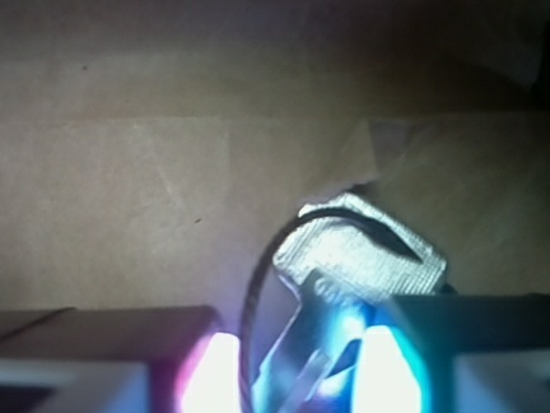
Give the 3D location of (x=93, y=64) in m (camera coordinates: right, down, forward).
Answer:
(-0.031, -0.024, 0.069)

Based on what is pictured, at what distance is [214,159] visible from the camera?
71mm

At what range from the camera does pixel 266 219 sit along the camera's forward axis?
0.071 meters

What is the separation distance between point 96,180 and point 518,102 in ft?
0.253

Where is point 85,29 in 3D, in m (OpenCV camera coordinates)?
(-0.031, -0.029, 0.068)

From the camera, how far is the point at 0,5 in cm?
6.3

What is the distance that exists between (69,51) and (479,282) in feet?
0.263

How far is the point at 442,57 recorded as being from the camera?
0.077m

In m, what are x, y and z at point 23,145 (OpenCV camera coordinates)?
(-0.040, -0.010, 0.066)

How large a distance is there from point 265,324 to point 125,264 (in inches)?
0.95

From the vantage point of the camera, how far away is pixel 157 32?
7.0 centimetres

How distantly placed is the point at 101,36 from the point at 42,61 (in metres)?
0.010

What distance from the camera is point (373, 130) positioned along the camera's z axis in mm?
75

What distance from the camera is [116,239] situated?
6.6 centimetres

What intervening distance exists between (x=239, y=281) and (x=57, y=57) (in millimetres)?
48

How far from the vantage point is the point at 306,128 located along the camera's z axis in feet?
0.243

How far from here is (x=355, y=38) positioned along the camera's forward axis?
7.6 cm

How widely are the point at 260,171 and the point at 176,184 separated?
0.014 m
